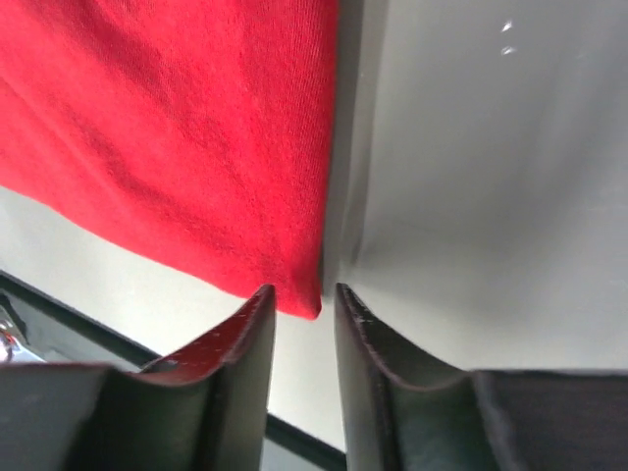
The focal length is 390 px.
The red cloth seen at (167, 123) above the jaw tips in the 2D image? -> yes
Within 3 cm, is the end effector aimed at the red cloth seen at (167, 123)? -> no
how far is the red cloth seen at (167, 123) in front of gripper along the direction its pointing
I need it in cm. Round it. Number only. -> 4
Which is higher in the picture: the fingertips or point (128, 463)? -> the fingertips
